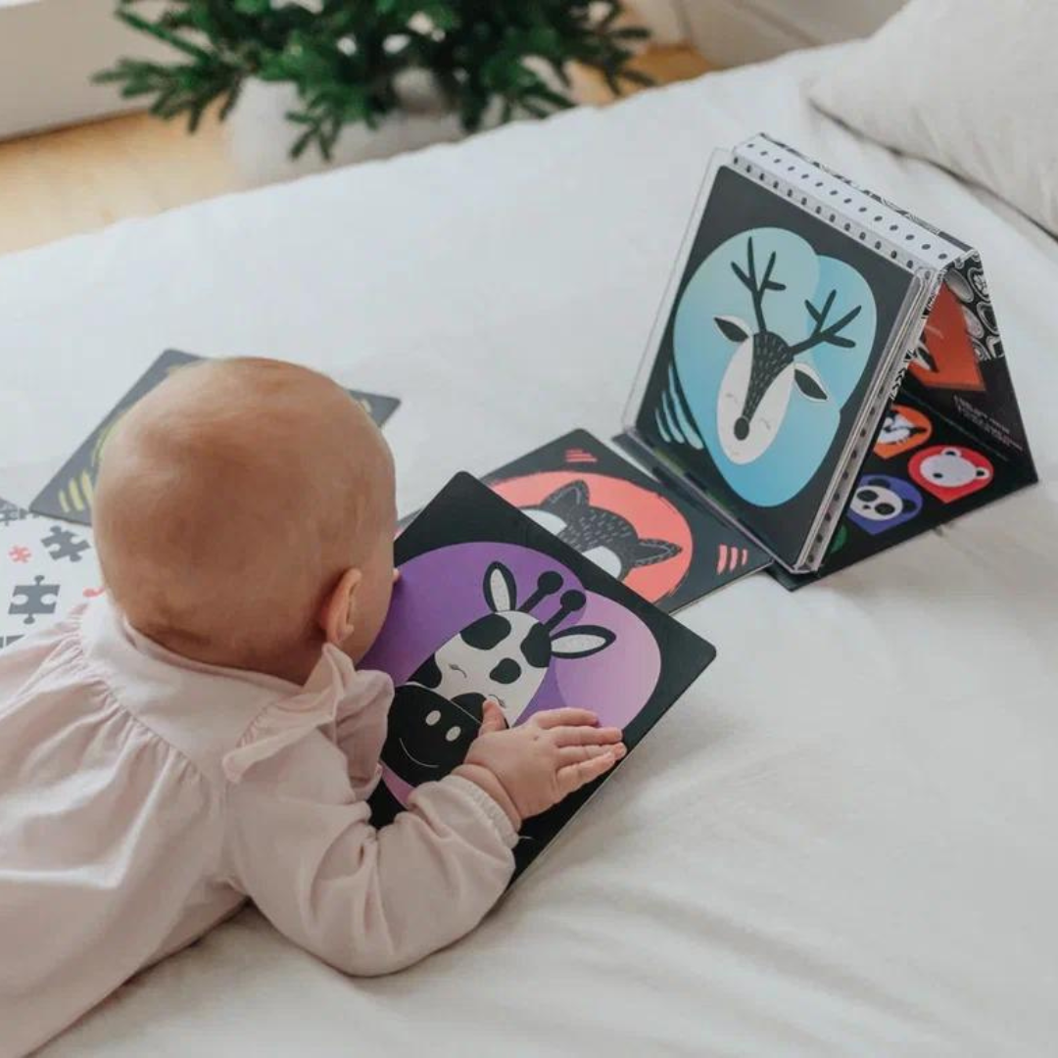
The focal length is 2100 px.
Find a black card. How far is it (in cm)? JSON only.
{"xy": [511, 646], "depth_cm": 95.5}
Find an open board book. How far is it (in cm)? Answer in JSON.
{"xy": [823, 369], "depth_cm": 100.1}
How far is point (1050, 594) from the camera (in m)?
0.98
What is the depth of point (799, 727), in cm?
91.9
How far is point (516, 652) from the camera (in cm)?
95.1
